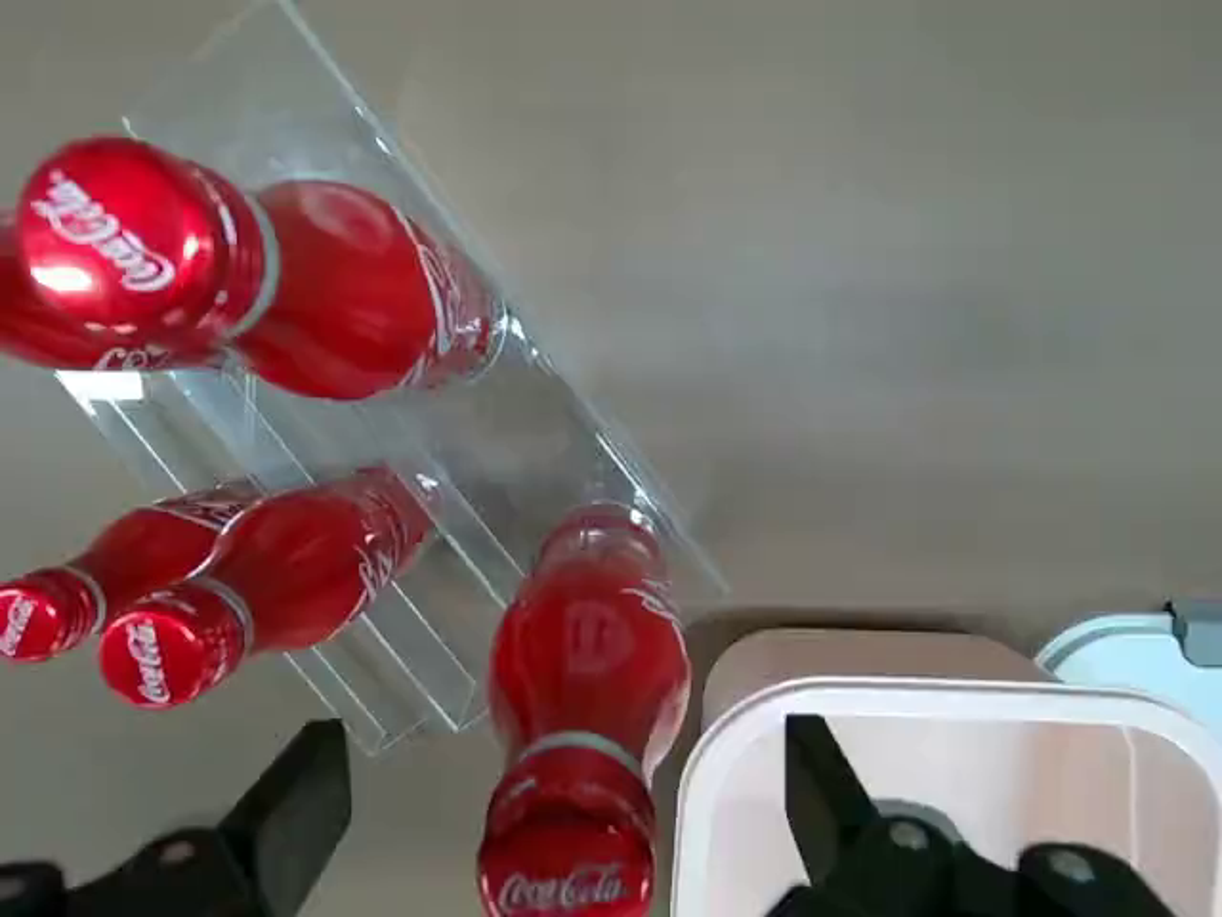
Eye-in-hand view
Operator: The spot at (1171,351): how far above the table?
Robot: ~0.0 centimeters
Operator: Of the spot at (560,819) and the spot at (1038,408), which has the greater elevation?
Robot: the spot at (560,819)
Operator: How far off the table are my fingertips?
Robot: ~28.5 centimeters
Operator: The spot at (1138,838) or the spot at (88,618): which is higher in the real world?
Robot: the spot at (88,618)
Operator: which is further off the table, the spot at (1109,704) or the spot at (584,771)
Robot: the spot at (584,771)
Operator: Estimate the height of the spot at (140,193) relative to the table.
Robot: ~33.0 centimeters
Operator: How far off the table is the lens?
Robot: ~43.1 centimeters
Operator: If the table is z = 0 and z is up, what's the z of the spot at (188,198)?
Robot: ~32.7 centimeters
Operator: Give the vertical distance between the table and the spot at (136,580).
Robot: ~17.6 centimeters
